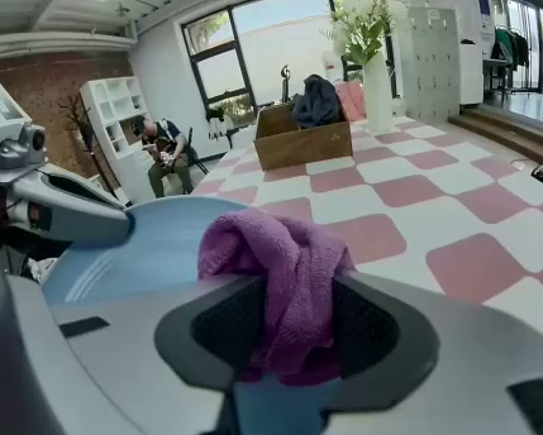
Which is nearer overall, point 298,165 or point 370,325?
point 370,325

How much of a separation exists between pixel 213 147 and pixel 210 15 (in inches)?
91.64

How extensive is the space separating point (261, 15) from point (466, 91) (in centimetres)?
355.1

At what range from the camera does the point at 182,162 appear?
2037 mm

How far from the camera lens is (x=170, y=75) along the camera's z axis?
8.392 ft

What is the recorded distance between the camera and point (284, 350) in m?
0.098

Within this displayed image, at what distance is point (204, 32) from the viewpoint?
7.320 ft

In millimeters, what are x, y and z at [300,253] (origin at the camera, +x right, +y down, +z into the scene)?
(15, 19, 101)

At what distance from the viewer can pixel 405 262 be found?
5.77 inches

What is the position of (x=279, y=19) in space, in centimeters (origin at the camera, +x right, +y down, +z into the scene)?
(-0.4, -304.6, 200.5)

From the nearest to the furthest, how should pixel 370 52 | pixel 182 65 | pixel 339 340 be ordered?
pixel 339 340
pixel 370 52
pixel 182 65

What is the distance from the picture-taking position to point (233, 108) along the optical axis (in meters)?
3.034

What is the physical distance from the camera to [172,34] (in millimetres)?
2126

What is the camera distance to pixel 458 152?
0.749 feet

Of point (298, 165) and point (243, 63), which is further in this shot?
point (243, 63)

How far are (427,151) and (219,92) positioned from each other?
3.557m

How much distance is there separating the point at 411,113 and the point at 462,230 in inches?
124.94

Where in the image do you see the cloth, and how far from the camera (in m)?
(286, 282), 0.090 m

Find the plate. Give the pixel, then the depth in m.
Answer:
(142,244), 0.158 m
